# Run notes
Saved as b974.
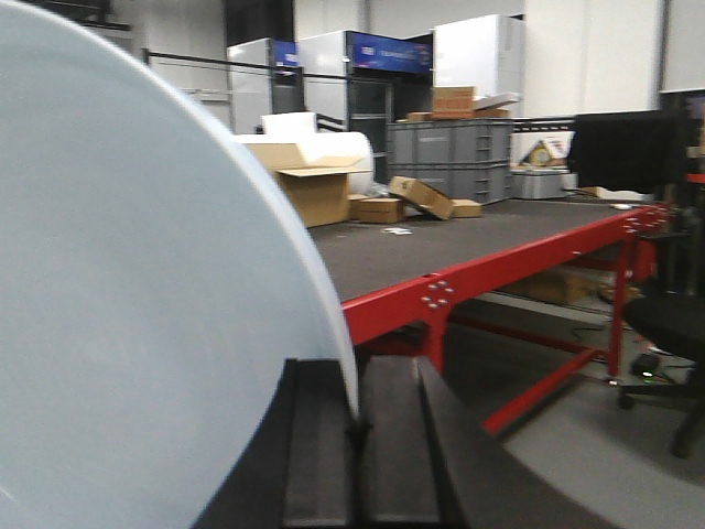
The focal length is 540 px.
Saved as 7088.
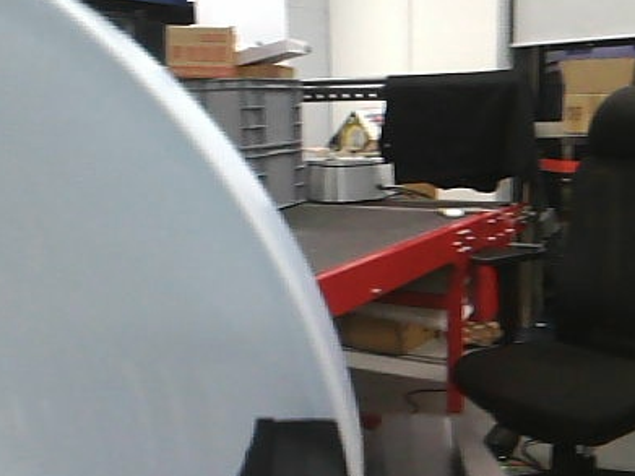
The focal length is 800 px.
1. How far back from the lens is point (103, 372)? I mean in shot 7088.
Approximately 139 millimeters.
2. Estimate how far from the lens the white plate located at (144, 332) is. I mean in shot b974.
149 millimeters.
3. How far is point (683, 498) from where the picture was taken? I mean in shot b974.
Around 1655 millimeters.
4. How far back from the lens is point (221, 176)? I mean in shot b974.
Maybe 120 millimeters.
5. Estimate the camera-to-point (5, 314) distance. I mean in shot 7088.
I'd say 145 millimeters.
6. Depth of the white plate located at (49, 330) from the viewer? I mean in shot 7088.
About 142 millimeters.
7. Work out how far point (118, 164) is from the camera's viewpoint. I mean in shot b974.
The camera is 139 millimeters from point (118, 164).
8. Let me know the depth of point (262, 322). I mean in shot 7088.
Depth: 120 millimeters.
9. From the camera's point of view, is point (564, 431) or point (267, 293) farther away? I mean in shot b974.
Point (564, 431) is more distant.
